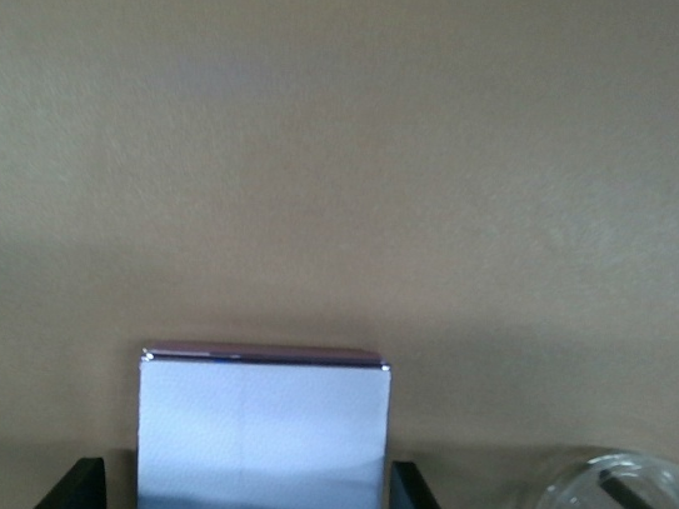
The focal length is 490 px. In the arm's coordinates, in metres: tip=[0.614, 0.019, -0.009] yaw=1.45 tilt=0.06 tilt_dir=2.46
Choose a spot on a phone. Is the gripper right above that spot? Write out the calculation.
Phone: at (263, 459)
Spot straight below the gripper: (252, 473)
Gap right in the picture ≈ 0.004 m
Gap up in the picture ≈ 0.011 m
Picture right, in the arm's axes = (cos(yaw), sin(yaw)) = (cos(1.45), sin(1.45)) = (0.121, 0.993)
Picture up, in the arm's axes = (-sin(yaw), cos(yaw)) = (-0.993, 0.121)
Move = gap right × picture right + gap up × picture up = 0.004 × (0.121, 0.993) + 0.011 × (-0.993, 0.121) = (-0.010, 0.005) m
New position = tip + move = (0.614, 0.019) + (-0.010, 0.005) = (0.604, 0.024) m
Length of the move = √((-0.010)² + 0.005²) = 0.011 m
Lined up (within 0.02 m)? 0.011 < 0.02, so yes
